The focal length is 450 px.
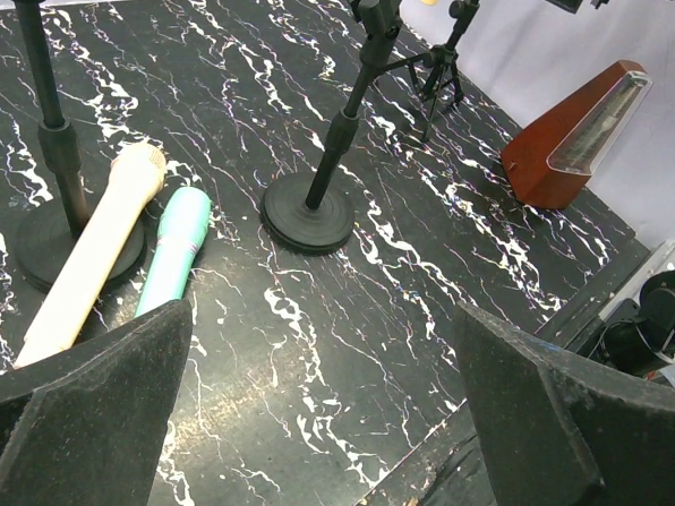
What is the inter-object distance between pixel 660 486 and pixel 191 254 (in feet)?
1.287

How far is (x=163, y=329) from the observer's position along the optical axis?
0.123 meters

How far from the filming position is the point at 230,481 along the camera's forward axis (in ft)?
1.117

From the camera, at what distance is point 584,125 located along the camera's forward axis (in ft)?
1.897

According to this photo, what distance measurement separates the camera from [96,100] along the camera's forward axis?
51.3cm

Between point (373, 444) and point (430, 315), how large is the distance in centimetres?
15.8

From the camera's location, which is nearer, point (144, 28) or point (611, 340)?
point (611, 340)

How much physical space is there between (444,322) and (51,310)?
1.225 feet

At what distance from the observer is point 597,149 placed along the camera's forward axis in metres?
0.612

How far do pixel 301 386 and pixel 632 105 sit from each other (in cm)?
53.2

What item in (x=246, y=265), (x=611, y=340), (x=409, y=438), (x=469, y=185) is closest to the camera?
(x=409, y=438)

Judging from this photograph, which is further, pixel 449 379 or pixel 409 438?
pixel 449 379

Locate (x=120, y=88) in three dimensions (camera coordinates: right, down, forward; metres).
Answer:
(-0.266, -0.201, 0.535)

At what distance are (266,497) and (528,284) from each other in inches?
15.77

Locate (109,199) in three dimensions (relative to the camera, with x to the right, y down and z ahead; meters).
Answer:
(-0.203, -0.047, 0.387)

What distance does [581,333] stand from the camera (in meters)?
0.551

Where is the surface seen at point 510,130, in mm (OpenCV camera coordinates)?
(292, -207, 756)

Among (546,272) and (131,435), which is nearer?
(131,435)

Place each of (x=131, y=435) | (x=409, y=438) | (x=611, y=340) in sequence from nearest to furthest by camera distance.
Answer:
(x=131, y=435)
(x=409, y=438)
(x=611, y=340)

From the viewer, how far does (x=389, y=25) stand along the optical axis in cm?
31.0

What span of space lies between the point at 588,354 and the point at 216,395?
0.431m

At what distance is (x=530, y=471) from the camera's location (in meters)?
0.095

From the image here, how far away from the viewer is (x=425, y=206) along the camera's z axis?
58.5 cm
